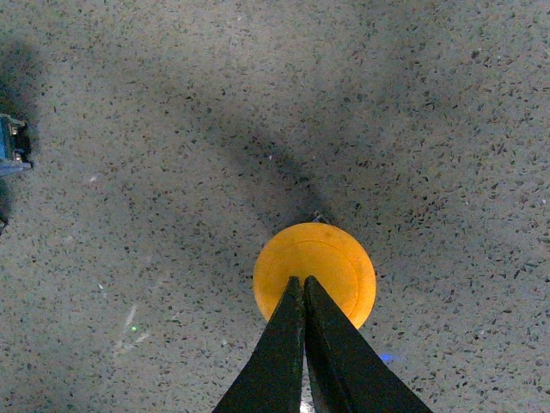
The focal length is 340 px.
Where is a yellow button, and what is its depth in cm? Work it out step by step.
Location: (326, 253)
Edge pixels: (254, 268), (376, 278)
Size in the image = sqrt((376 - 254)^2 + (278 - 268)^2) = 122 px
Real size: about 3.8 cm
Depth = focal length * real size / size in the image = 340 * 3.8 / 122 = 10.6 cm
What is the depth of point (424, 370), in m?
0.150
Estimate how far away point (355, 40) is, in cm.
15.7
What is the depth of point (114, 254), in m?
0.173
